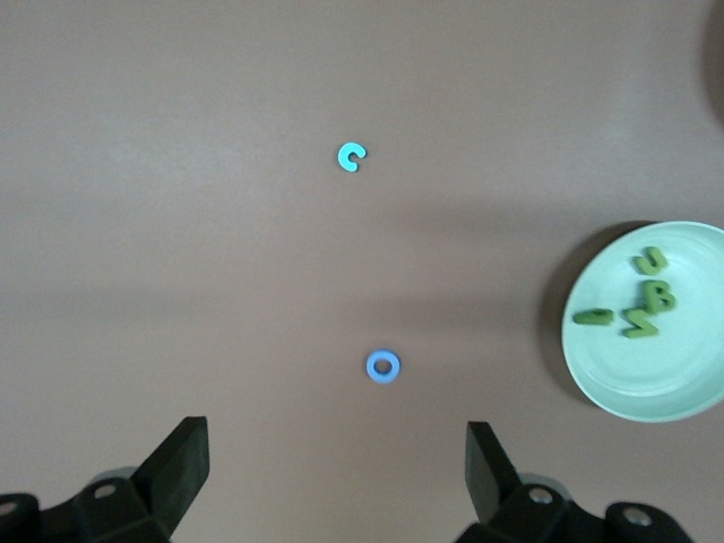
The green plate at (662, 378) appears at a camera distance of 17.5 inches.
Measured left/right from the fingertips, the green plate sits 12.3 inches to the right.
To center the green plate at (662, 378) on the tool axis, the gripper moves 12.3 inches to the right and 2.6 inches down.
